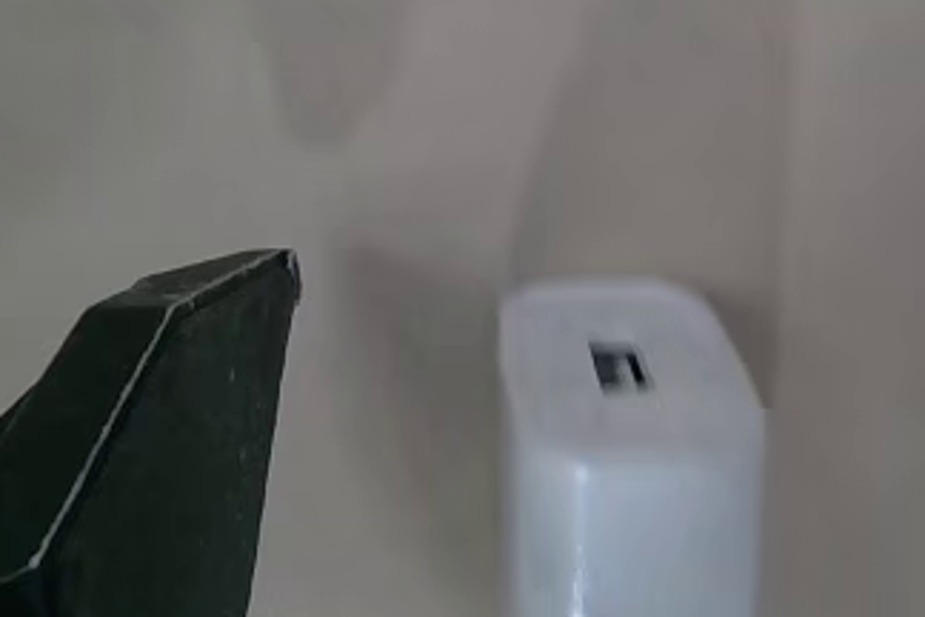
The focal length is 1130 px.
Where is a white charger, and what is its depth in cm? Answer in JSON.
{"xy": [632, 438], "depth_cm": 10.0}
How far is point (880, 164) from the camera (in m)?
0.123
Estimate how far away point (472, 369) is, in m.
0.124
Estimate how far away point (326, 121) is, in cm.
11.5
